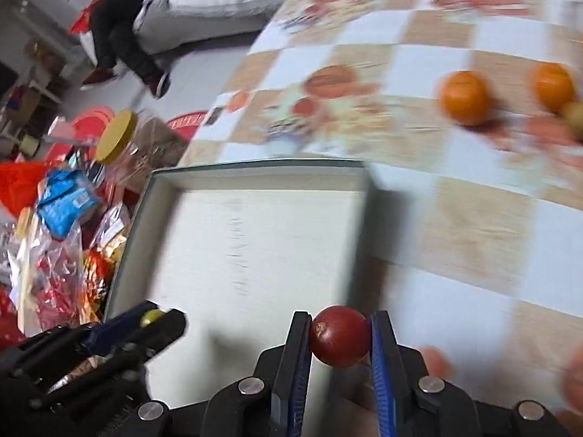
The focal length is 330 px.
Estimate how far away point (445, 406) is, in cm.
6.6
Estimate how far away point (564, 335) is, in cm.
14.6
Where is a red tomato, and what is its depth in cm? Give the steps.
Position in the image: (339, 329)
Edges: (340, 305), (340, 366)
Size in pixels = 366 − 305 = 61 px
True size ≈ 2.2 cm
Distance from the camera = focal length × true size / size in pixels = 330 × 2.2 / 61 = 11.9 cm
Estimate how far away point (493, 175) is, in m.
0.19
